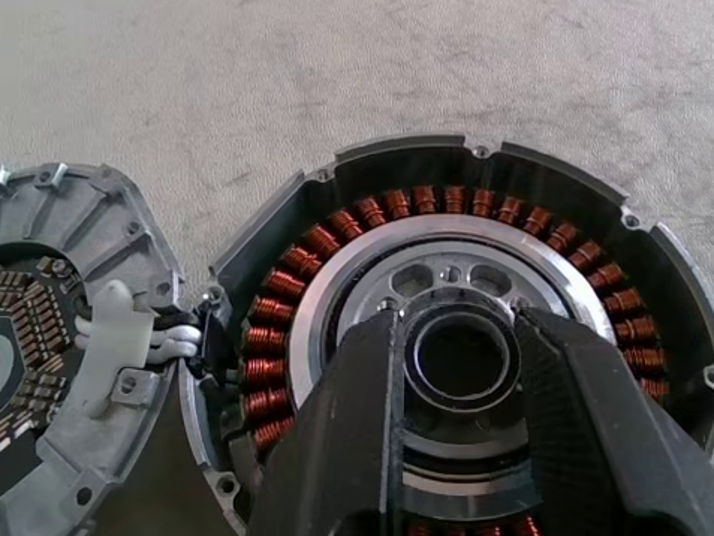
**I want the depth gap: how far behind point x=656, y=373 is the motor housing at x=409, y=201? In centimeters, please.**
From the viewpoint, the motor housing at x=409, y=201 is farther than point x=656, y=373 by approximately 2.0 cm.

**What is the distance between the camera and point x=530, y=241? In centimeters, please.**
The depth of point x=530, y=241 is 11.2 cm.

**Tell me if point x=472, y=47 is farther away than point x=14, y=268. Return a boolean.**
True

